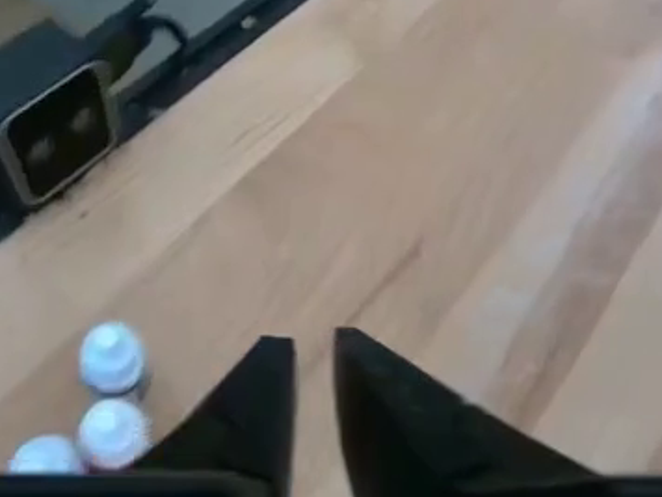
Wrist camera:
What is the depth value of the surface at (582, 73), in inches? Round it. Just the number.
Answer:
12
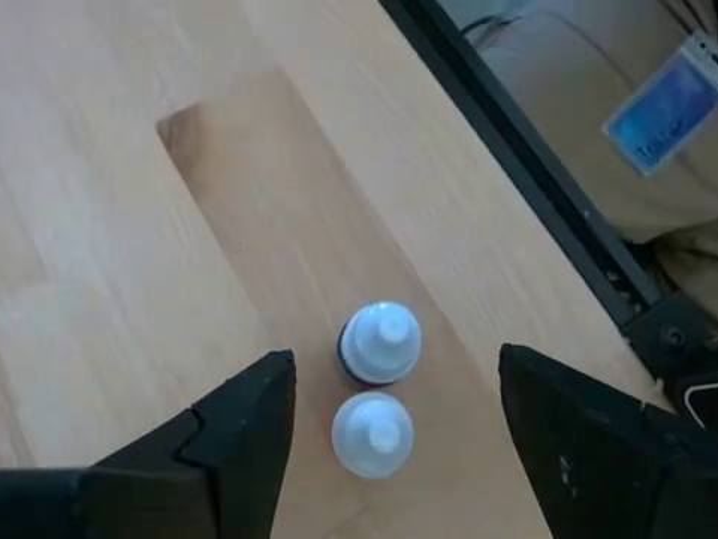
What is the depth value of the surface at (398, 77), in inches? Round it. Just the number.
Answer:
7
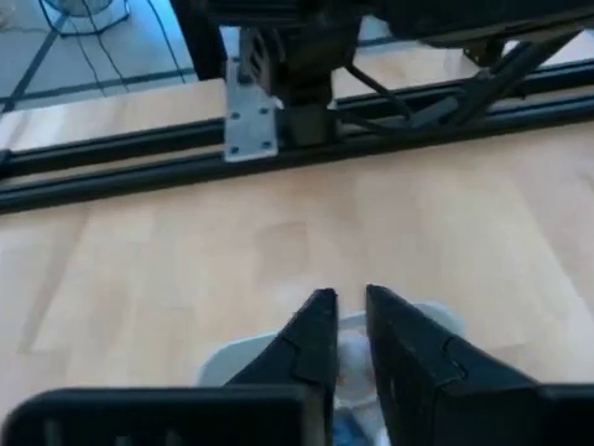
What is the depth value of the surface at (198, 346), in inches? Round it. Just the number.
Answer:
11
